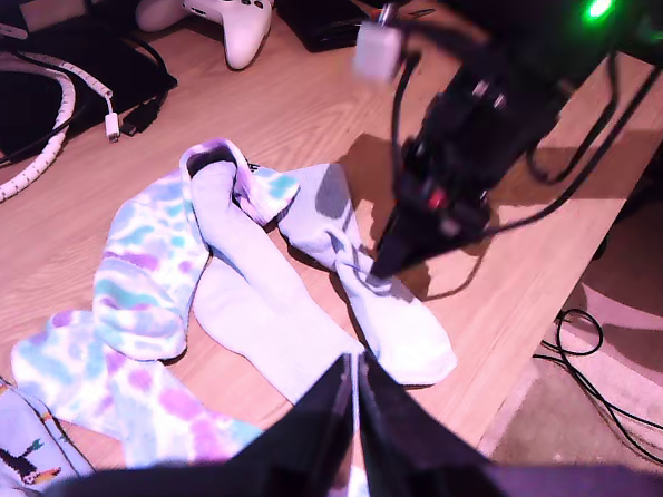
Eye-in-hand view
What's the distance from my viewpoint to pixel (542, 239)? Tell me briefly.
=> 0.443 m from the camera.
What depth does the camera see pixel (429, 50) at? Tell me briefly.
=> It's 0.615 m away.
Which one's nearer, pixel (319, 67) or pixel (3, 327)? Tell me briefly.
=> Pixel (3, 327) is closest.
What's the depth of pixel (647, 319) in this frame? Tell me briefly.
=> I'd say 1.294 m.
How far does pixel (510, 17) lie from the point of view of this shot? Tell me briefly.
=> Somewhere near 0.246 m.
